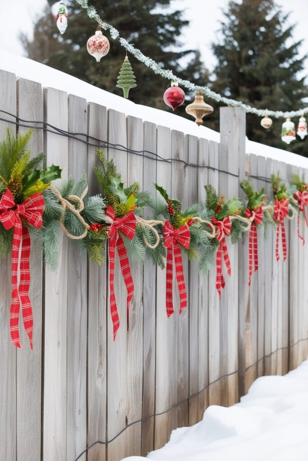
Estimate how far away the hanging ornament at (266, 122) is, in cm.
493.4
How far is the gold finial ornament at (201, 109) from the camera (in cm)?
357.6
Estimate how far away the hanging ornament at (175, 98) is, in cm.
345.3
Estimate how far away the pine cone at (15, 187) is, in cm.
152.0
